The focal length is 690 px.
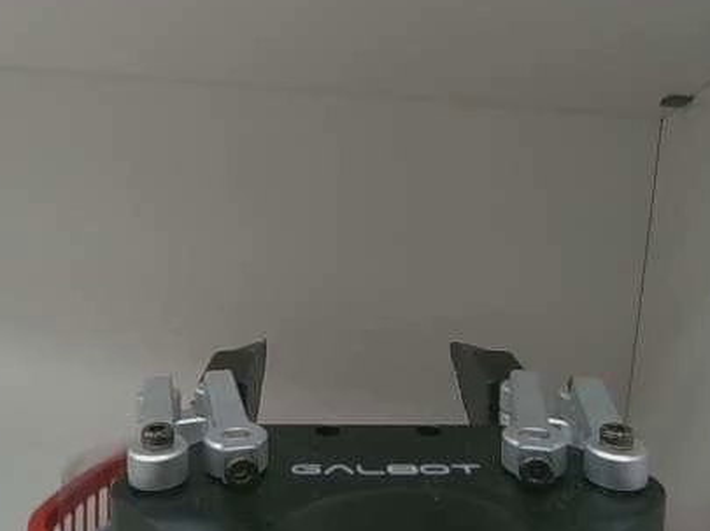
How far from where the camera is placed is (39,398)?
0.455 metres

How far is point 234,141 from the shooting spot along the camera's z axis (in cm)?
41.9

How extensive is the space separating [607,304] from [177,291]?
25.4cm

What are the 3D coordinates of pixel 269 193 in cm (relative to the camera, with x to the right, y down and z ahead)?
(-5.2, -4.4, 41.7)

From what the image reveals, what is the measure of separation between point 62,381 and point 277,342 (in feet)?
0.498

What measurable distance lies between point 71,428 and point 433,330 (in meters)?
0.246

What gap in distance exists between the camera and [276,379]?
422 mm

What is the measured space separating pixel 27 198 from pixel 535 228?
329 millimetres

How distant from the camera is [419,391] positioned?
1.333ft

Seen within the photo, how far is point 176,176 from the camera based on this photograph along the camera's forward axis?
429mm

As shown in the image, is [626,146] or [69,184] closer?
[626,146]

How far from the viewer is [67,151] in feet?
1.452

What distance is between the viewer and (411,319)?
1.326 ft

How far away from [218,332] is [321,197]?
0.106 metres

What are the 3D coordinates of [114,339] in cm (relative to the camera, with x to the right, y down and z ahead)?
(-15.5, 4.7, 44.2)

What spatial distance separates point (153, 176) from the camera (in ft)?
1.416

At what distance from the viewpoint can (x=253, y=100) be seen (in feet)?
1.359

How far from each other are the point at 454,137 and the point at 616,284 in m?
0.120

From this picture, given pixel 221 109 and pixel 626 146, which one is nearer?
pixel 626 146

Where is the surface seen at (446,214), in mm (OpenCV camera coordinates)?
(52, -30, 397)
